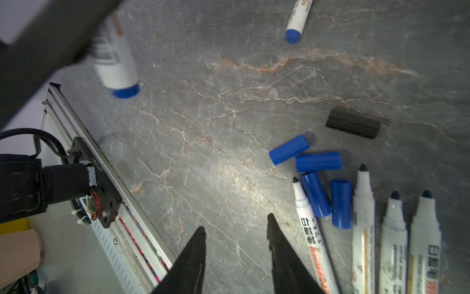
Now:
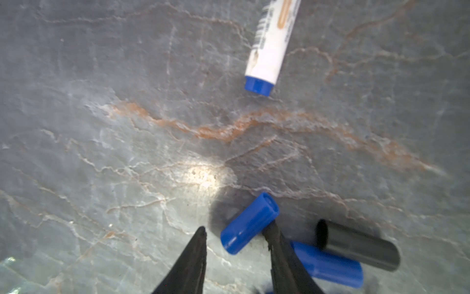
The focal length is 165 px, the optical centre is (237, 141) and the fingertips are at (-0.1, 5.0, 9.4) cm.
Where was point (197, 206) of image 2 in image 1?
[253, 114]
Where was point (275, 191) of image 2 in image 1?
[301, 99]
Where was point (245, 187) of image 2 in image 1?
[282, 98]
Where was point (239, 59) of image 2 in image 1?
[284, 28]
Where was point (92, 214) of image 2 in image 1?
[195, 125]
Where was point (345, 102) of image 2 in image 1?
[343, 40]
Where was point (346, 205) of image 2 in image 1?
[347, 104]
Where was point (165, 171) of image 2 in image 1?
[238, 94]
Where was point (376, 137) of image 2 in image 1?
[365, 57]
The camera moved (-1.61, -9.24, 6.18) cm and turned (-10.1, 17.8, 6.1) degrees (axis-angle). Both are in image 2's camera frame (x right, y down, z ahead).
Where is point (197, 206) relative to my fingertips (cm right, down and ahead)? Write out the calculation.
Same point in image 1: (253, 114)
Lens distortion: small
Corrected for the turn = (253, 114) rotated by (10.1, -17.8, -6.1) degrees = (196, 83)
Parallax in y = 83 − 206 = -123 px
Pixels from centre = 83 − 141 = -58 px
Depth = (focal length × move down − pixels from centre × move ahead) / parallax = (165 × (-9.24) − (-58) × 6.18) / (-123) = (-1524.6 − (-358.44)) / (-123) = -1166.16 / (-123) = 9.5 cm
Right of the camera ≈ -2.3 cm
Down from the camera ≈ 3.5 cm
From the fingertips = (right, down, depth) − fingertips = (-2.3, 3.5, 9.5) − (-0.1, 5.0, 9.4) = (-2.2, -1.5, 0.1) cm
If I closed now, would that point be between the fingertips? maybe
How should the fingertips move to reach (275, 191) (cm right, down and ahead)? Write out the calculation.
Same point in image 1: (301, 99)
Lens distortion: small
Corrected for the turn = (301, 99) rotated by (10.1, -17.8, -6.1) degrees = (243, 66)
Parallax in y = 66 − 191 = -125 px
Pixels from centre = 66 − 141 = -75 px
Depth = (focal length × move down − pixels from centre × move ahead) / parallax = (165 × (-9.24) − (-75) × 6.18) / (-125) = (-1524.6 − (-463.5)) / (-125) = -1061.1 / (-125) = 8.5 cm
Right of the camera ≈ 1.9 cm
Down from the camera ≈ 2.4 cm
From the fingertips = (right, down, depth) − fingertips = (1.9, 2.4, 8.5) − (-0.1, 5.0, 9.4) = (2.0, -2.6, -0.9) cm
If I closed now, would that point be between the fingertips? no
